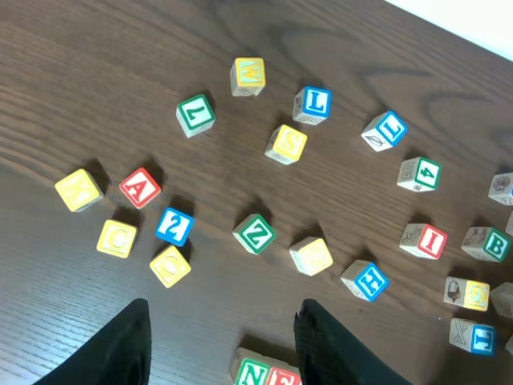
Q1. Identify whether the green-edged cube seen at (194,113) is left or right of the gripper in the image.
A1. Left

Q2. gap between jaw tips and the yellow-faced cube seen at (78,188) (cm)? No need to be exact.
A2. 27 centimeters

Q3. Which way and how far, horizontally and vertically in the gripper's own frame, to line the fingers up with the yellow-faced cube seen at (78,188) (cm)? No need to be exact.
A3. Left: 13 centimeters and down: 7 centimeters

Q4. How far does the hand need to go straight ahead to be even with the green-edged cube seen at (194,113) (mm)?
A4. 279 millimeters

